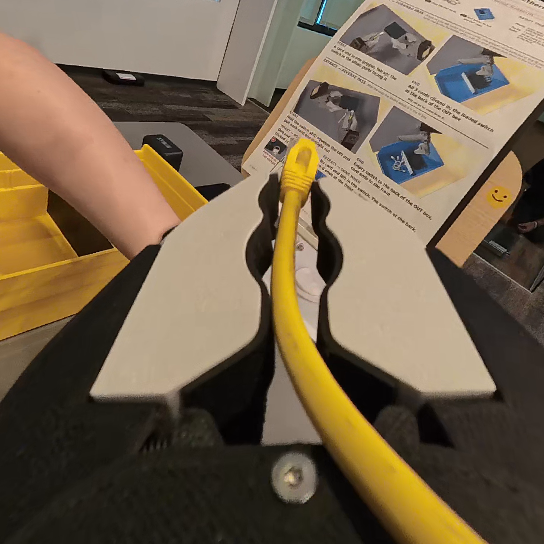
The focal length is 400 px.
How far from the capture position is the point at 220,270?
9.1cm

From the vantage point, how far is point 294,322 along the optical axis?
84 mm

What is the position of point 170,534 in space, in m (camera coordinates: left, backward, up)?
(0.011, -0.053, -0.029)

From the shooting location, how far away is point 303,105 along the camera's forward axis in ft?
1.758

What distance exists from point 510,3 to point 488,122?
195mm

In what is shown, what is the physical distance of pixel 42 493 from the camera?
0.199ft

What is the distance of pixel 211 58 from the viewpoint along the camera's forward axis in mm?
3435

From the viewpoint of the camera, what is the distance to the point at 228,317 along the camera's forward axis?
8.1 cm

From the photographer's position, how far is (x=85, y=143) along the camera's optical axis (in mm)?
340

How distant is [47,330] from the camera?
1.533ft

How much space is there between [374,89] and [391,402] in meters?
0.503

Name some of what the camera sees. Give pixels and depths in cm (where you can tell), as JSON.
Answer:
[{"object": "yellow cord", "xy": [288, 265]}, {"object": "instruction board", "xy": [441, 97], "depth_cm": 43.9}, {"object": "yellow plug", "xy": [301, 161], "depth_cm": 14.0}]

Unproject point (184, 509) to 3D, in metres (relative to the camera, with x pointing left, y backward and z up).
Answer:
(0.010, -0.054, -0.027)
